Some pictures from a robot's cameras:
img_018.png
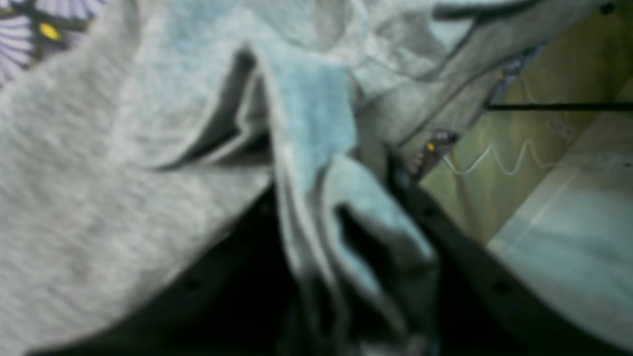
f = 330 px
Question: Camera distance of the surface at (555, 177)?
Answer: Around 1.51 m.

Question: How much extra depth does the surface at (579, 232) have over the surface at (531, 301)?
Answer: Around 1.22 m.

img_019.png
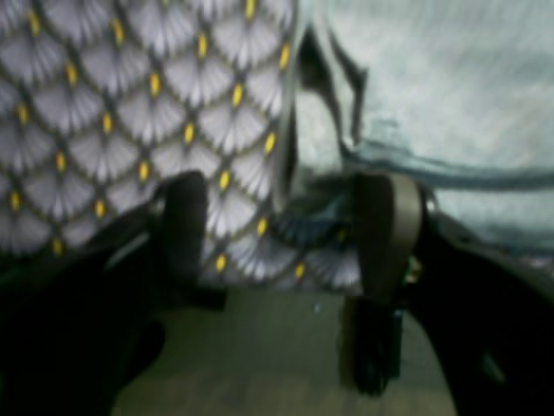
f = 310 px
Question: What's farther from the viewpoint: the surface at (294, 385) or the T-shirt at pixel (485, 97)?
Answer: The surface at (294, 385).

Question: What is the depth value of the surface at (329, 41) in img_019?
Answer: Around 0.15 m.

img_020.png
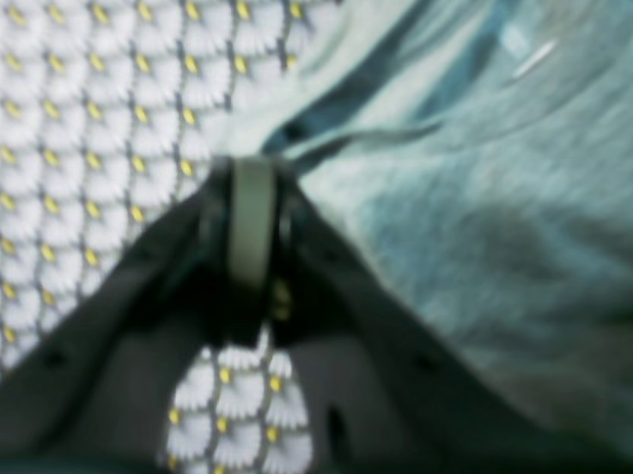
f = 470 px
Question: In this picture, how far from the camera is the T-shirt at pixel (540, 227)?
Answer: Around 0.20 m.

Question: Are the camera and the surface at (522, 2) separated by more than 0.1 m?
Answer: Yes.

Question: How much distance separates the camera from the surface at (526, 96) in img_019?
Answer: Around 0.15 m.

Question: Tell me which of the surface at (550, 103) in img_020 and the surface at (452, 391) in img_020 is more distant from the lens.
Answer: The surface at (550, 103) in img_020.

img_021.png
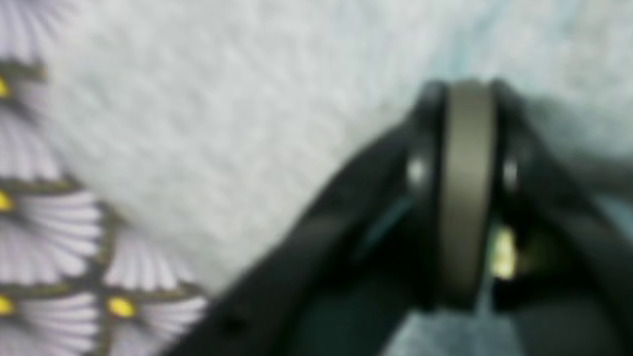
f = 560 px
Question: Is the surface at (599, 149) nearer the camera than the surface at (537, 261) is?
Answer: No.

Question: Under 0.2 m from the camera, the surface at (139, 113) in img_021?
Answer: Yes.

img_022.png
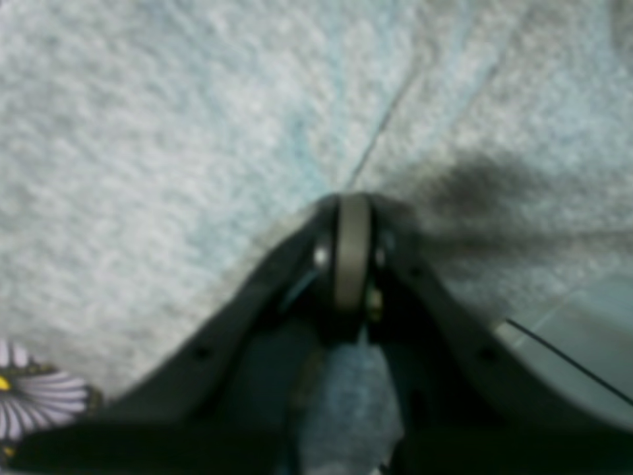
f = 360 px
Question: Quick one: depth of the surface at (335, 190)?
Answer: Around 0.11 m.

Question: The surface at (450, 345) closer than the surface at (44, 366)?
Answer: Yes.

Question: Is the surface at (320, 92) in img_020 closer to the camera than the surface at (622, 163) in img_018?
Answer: Yes.

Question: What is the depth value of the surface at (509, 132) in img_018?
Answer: Around 1.36 m.

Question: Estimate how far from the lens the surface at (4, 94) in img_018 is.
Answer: Around 0.12 m.

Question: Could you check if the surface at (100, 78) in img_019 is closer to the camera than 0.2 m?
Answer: Yes.

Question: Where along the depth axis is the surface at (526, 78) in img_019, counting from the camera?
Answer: Around 0.15 m.

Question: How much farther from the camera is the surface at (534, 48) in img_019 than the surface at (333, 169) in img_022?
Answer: 0.04 m.

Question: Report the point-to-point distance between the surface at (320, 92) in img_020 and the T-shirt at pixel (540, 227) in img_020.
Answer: Around 0.11 m.

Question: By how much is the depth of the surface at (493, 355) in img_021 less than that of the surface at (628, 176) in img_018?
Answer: 1.19 m.

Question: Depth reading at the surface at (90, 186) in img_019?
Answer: Around 0.15 m.

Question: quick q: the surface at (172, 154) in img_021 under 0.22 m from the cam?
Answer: Yes.

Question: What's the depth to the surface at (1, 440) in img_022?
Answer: Around 0.11 m.

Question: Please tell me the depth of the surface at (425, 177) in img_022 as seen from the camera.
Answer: Around 0.11 m.

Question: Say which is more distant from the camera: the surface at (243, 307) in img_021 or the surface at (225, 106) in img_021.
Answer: The surface at (225, 106) in img_021.

